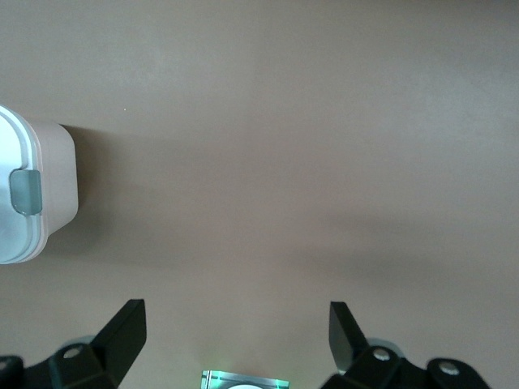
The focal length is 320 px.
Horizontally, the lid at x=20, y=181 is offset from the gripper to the left.
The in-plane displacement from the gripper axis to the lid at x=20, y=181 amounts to 32cm left and 5cm up.
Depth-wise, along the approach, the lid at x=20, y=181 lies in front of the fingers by 28cm.
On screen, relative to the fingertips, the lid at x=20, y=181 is higher.
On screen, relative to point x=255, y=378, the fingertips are higher.
